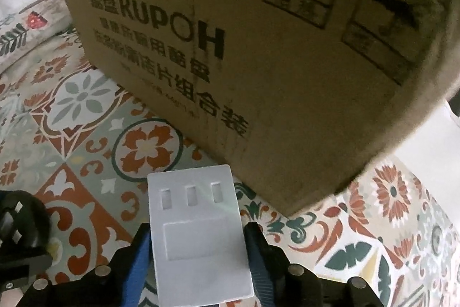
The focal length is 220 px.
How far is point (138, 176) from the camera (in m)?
0.143
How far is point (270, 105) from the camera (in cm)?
6.9
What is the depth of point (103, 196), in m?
0.137
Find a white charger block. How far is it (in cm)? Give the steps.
Position in the image: (197, 238)
Opposite edges: (151, 242), (242, 231)
Size in pixels = sqrt((242 - 151)^2 + (242 - 231)^2) = 92 px
True size: about 4.6 cm
Distance from the camera = focal length * true size / size in pixels = 220 * 4.6 / 92 = 11.0 cm
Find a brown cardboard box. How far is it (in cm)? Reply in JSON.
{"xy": [295, 49], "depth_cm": 4.6}
